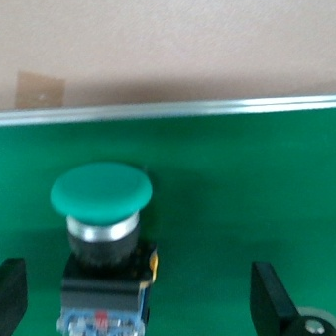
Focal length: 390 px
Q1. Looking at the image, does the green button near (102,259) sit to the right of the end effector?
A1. no

